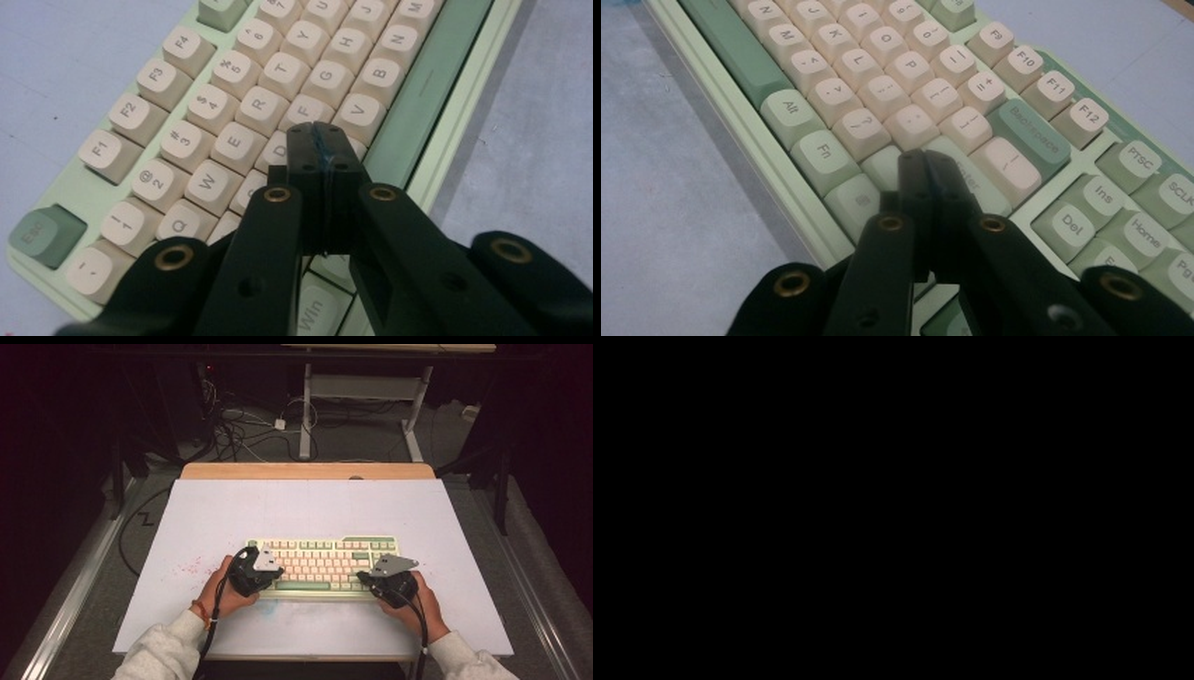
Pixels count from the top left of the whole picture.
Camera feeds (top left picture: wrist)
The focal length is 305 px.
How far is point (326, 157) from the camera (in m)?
0.087
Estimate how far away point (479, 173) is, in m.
0.131
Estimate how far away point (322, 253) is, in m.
0.092
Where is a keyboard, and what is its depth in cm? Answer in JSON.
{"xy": [231, 106], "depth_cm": 12.5}
